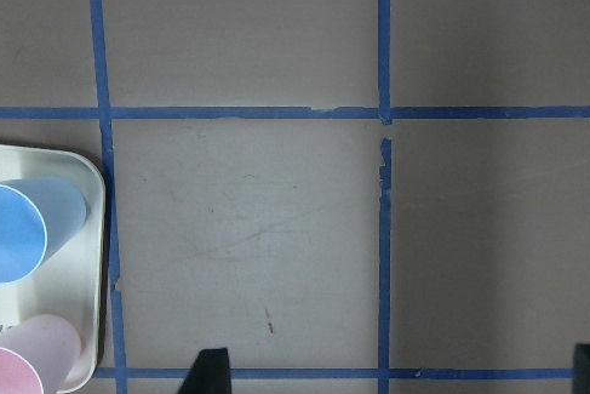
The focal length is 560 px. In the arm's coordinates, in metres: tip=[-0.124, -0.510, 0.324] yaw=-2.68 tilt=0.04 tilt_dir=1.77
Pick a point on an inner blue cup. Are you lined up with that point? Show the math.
Inner blue cup: pixel (11, 228)
Spot straight below the gripper: (373, 166)
Offset right in the image: about -0.300 m
Offset up in the image: about -0.043 m
Image right, in the arm's axes = (cos(yaw), sin(yaw)) = (cos(-2.68), sin(-2.68)) = (-0.895, -0.445)
Image up, in the arm's axes = (-sin(yaw), cos(yaw)) = (0.445, -0.895)
Move = offset right * image right + offset up * image up = -0.300 * (-0.895, -0.445) + (-0.043) * (0.445, -0.895) = (0.249, 0.172) m
Target = tip + move = (-0.124, -0.510) + (0.249, 0.172) = (0.125, -0.338) m
Distance to move = sqrt(0.249^2 + 0.172^2) = 0.303 m
Lined up (within 0.02 m)? 0.303 >= 0.02, so no
